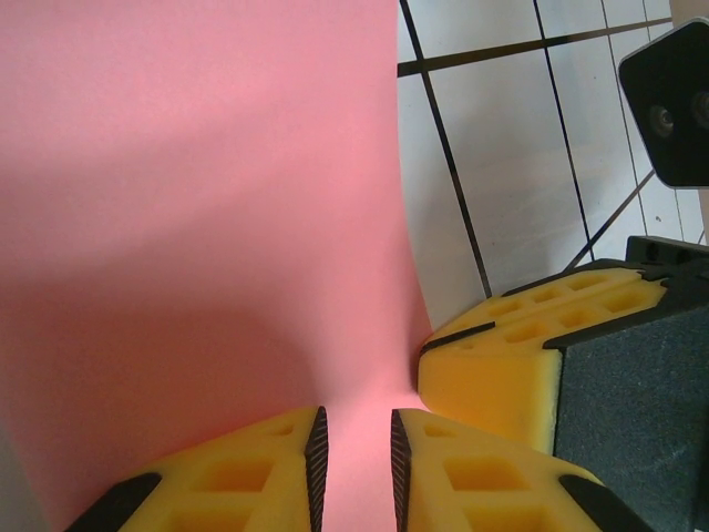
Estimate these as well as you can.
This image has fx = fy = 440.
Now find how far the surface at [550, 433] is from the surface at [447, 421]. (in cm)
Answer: 3.2 centimetres.
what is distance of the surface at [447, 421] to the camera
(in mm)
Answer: 81 millimetres.
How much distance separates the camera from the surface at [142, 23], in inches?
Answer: 3.2 inches.
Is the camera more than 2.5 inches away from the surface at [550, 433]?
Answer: Yep.
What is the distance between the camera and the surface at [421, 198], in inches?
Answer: 5.2 inches.
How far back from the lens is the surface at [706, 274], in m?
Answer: 0.105 metres.
